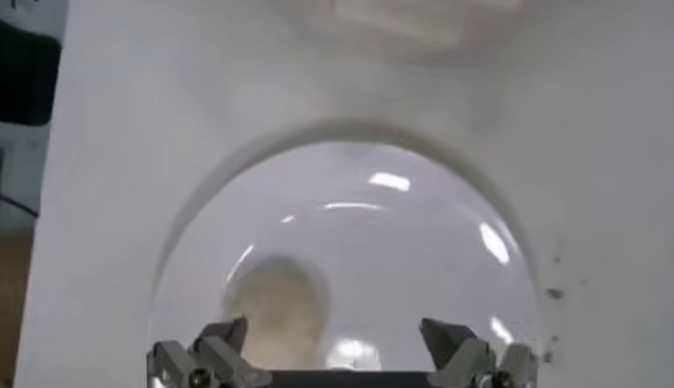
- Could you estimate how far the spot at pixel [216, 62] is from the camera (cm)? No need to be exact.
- 39 cm
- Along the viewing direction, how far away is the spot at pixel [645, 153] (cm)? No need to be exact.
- 43 cm
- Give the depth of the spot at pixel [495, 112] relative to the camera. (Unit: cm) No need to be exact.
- 41 cm
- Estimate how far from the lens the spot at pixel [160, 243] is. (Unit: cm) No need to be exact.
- 36 cm
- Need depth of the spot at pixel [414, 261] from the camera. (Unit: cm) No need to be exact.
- 39 cm
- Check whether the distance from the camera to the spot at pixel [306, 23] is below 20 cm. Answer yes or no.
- No
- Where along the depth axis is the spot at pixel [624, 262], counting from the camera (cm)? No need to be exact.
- 41 cm
